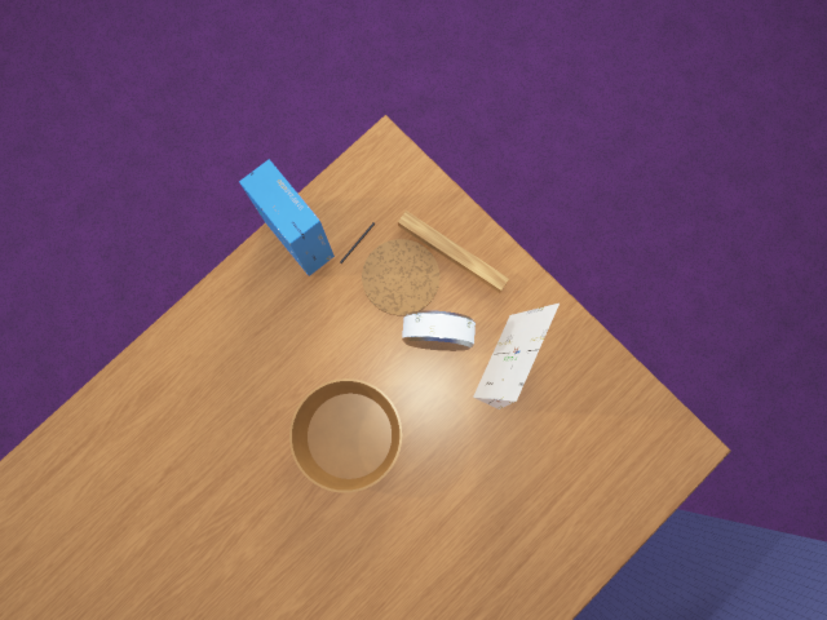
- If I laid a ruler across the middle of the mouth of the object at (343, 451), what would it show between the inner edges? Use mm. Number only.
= 123
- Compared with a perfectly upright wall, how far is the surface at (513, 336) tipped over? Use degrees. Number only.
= 13
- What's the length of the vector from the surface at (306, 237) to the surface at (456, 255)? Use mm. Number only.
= 207
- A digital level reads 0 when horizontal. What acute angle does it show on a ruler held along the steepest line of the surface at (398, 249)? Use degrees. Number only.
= 0
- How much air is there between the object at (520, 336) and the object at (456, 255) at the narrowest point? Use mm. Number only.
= 31
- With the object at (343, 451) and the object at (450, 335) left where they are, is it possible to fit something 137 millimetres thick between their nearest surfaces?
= No
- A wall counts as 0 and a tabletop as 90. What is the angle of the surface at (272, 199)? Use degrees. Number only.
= 90
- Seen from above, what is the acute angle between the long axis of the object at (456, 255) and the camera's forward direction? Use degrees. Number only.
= 56
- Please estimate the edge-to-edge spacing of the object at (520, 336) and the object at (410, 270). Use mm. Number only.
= 95
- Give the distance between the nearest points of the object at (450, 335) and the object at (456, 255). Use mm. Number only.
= 58
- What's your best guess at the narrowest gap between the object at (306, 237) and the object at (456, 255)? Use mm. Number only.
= 90
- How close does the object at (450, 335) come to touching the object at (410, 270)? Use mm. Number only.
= 15
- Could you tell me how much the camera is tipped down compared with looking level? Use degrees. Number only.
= 79
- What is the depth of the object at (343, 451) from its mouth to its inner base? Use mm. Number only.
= 53
